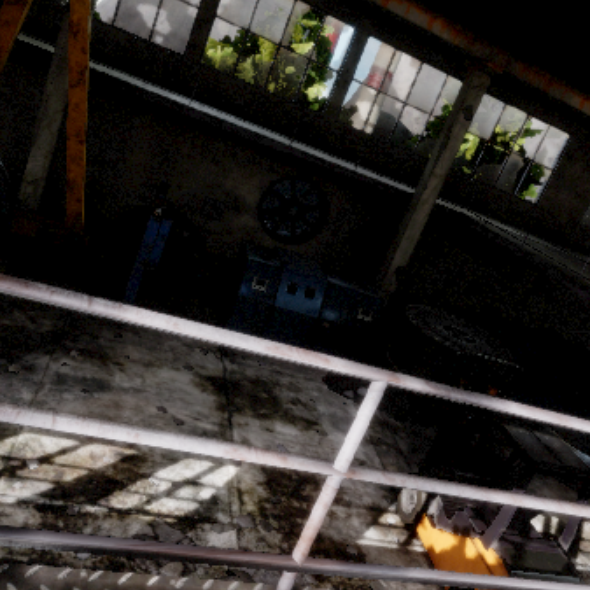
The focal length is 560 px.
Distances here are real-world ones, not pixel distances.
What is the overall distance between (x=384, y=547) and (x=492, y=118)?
65.9 feet

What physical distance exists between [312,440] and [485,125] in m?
18.1

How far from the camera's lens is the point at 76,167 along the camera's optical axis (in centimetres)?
1211

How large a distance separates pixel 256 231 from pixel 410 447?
8.78 m

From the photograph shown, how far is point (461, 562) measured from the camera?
23.6ft

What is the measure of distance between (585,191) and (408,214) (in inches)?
323

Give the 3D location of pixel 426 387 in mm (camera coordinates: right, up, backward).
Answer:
(307, -210, -1273)

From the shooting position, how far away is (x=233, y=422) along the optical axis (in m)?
9.52

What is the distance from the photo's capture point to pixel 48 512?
6.71 metres

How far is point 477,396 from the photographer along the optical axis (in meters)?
1.33

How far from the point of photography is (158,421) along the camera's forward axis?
888cm

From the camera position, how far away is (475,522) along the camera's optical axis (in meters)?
7.33

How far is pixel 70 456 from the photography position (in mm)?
7607

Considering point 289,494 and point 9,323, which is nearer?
point 289,494

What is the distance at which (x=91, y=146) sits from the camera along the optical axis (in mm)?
15570

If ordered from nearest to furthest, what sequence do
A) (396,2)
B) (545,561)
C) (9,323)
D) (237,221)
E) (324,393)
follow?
(545,561) → (9,323) → (324,393) → (396,2) → (237,221)

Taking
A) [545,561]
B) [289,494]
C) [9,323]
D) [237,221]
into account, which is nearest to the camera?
[545,561]

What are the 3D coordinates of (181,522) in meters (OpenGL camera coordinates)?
(-1.35, -2.77, -7.20)

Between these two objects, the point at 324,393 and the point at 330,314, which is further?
the point at 330,314

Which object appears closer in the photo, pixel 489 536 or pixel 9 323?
pixel 489 536

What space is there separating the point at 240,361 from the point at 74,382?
3.40m

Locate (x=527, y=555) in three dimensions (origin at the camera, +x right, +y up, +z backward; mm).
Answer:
(2903, -3207, -6816)

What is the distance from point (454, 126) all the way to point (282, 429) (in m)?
8.89
